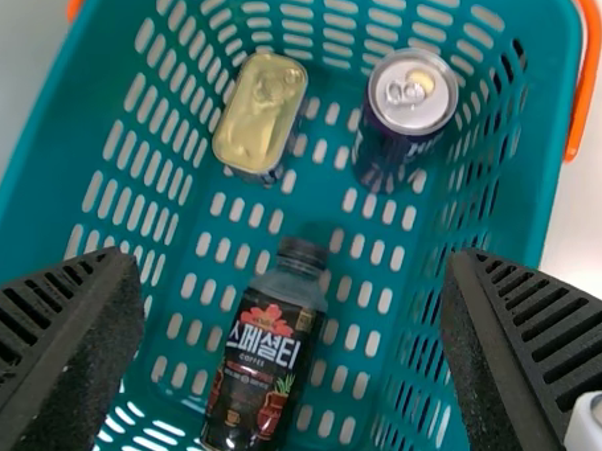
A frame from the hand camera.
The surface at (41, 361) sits 8 cm from the camera.
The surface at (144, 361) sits 44 cm from the camera.
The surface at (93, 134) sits 30 cm from the camera.
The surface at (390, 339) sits 43 cm from the camera.
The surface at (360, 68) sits 44 cm from the camera.
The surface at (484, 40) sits 35 cm from the camera.
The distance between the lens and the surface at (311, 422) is 43 cm.
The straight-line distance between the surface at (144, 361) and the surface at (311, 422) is 15 cm.
